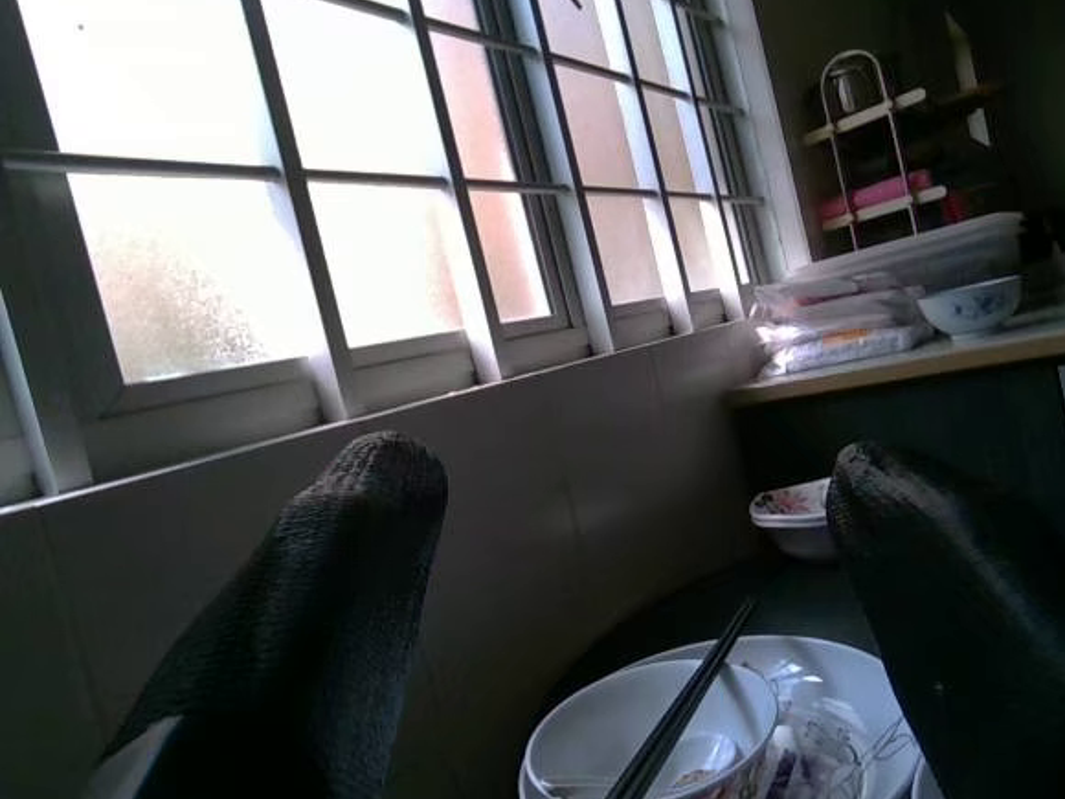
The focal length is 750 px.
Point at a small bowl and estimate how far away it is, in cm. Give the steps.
Position in the image: (968, 313)
Edge pixels: (930, 321), (1019, 300)
Apparent span = sqrt((1019 - 930)**2 + (321 - 300)**2) = 91 px
Actual span ~ 10.0 cm
Distance = focal length * actual span / apparent span = 750 * 10.0 / 91 = 82.4 cm
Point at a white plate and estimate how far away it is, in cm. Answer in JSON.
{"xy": [851, 673], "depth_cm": 45.6}
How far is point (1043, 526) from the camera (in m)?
0.070
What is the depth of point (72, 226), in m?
0.472
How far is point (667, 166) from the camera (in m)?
1.113
